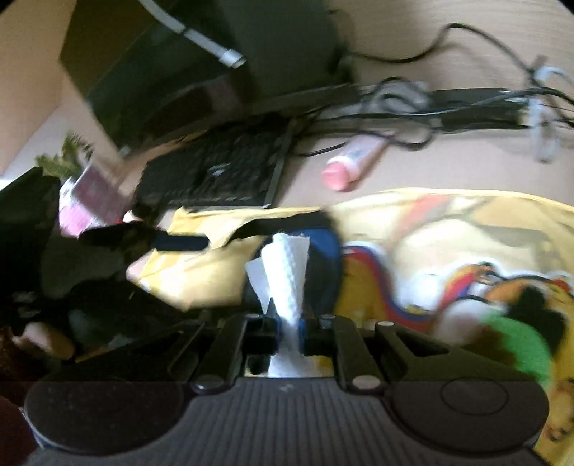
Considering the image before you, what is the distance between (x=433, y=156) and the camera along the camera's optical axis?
9.71 inches

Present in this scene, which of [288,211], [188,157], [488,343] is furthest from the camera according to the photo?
[188,157]

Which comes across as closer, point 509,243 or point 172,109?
point 509,243

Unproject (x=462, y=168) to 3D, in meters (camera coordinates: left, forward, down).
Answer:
(-0.174, 0.220, -0.074)

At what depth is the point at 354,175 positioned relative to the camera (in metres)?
0.262

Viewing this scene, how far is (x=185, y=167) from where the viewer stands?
1.382 feet

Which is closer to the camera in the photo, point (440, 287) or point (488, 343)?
point (488, 343)

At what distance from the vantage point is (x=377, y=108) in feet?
0.995

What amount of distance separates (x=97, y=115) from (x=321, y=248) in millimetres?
685

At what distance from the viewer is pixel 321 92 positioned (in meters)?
0.226

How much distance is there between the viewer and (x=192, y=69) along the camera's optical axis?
0.915 ft

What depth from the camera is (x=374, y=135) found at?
282 mm

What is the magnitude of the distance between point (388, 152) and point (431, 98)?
0.095 meters

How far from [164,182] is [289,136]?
0.263 meters

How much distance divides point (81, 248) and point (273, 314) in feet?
0.487

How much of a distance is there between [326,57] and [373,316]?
0.221m

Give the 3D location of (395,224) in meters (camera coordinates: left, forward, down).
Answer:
(-0.092, 0.220, -0.015)

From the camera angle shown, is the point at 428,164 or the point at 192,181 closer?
the point at 428,164

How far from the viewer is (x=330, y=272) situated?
0.715ft

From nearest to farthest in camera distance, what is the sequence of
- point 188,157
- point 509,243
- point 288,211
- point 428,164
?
point 509,243
point 428,164
point 288,211
point 188,157

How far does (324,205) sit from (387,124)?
0.144 m

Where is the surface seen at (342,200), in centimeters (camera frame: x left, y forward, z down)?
(-5.4, 26.9, -4.2)

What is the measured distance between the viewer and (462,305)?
0.505 ft
